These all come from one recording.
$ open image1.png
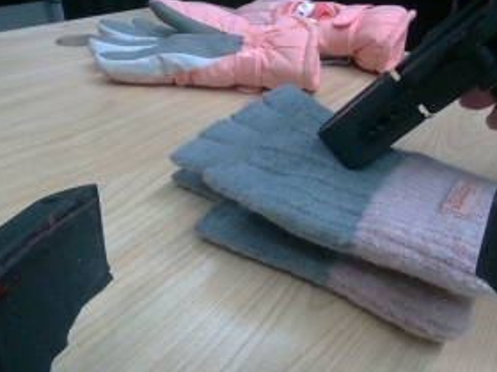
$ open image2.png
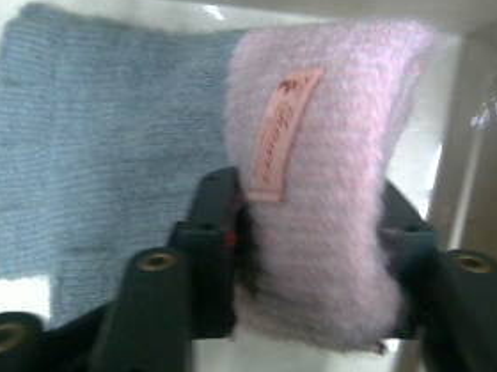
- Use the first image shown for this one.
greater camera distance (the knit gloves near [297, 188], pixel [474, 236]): The knit gloves near [297, 188]
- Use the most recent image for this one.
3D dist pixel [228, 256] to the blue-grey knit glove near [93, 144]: 86 mm
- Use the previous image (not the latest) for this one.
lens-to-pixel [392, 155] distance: 178 mm
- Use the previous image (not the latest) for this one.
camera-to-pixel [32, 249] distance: 69 mm
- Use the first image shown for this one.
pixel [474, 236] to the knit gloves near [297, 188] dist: 68 mm
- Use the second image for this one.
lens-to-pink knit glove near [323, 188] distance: 79 mm
